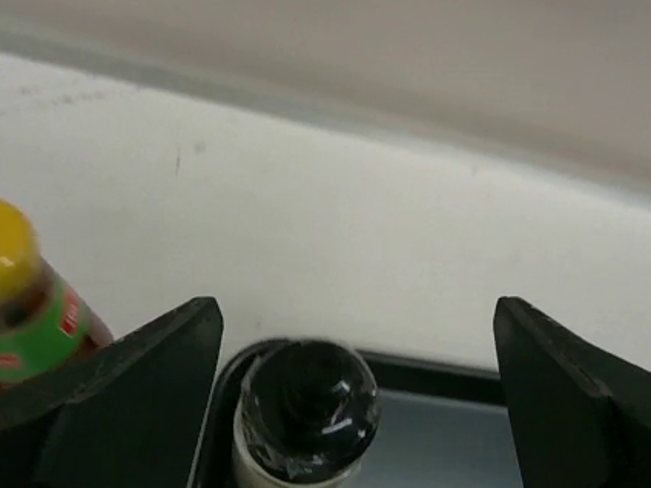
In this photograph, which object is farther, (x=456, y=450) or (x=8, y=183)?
(x=8, y=183)

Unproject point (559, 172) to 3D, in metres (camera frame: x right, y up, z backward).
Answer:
(0.202, 0.062, -0.502)

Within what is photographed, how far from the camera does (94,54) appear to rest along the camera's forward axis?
18.77 inches

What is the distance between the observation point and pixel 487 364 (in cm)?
39.1

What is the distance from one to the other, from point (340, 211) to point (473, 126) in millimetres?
148

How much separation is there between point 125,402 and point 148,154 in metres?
0.36

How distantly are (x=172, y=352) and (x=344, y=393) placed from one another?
13.0cm

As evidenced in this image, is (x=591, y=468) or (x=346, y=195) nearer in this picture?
(x=591, y=468)

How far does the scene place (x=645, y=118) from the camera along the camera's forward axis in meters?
0.45

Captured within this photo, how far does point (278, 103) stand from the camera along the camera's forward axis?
484mm

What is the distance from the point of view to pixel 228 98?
47.6 centimetres

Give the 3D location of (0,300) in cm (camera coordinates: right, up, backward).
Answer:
(-9.5, -1.6, -18.2)

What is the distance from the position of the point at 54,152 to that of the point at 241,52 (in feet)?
0.51

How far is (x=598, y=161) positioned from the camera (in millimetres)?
504

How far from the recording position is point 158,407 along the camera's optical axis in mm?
111

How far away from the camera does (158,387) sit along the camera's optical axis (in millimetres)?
111

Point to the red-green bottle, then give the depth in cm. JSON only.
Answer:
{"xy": [2, 290], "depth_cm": 17.9}

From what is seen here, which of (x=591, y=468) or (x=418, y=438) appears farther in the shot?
(x=418, y=438)
